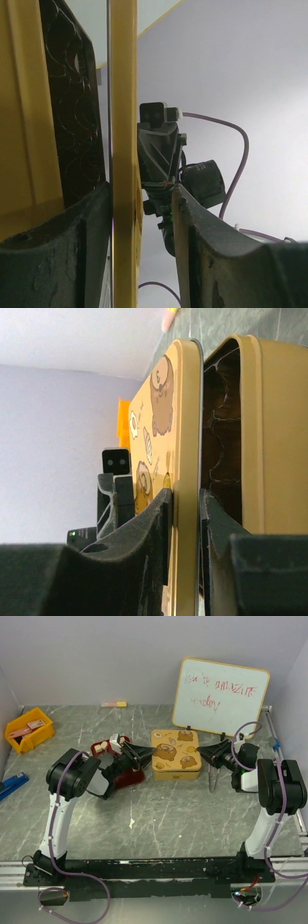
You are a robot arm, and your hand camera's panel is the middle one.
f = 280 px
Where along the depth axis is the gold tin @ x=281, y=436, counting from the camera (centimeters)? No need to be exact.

About 15 cm.

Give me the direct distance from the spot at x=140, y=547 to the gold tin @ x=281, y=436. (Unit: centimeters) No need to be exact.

Estimated: 12 cm.

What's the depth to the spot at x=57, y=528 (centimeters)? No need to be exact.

About 87 cm from the camera.

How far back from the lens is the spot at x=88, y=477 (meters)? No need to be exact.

It's roughly 0.90 m from the lens.

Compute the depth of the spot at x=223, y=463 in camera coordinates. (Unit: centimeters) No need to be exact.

I'd say 19 cm.

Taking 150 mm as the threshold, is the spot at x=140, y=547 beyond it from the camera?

No.

